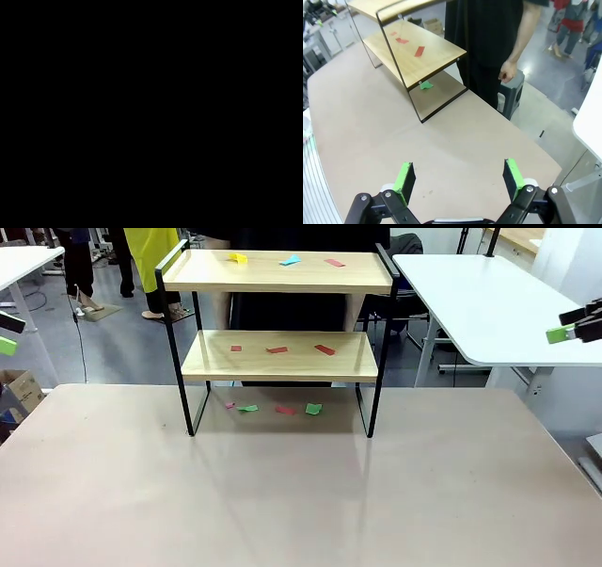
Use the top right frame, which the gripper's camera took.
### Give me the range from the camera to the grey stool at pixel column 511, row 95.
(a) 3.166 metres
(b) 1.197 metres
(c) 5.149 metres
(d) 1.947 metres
b

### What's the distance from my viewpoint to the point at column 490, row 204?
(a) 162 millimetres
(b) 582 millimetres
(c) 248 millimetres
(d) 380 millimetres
d

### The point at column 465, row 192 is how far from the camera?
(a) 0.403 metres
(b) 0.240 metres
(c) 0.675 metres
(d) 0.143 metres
a

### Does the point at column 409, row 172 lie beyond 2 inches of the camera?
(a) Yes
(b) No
a

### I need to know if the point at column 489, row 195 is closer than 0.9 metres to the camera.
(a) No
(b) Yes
b

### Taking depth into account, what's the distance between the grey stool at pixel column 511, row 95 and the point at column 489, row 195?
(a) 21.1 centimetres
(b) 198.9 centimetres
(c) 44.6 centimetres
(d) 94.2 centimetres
d

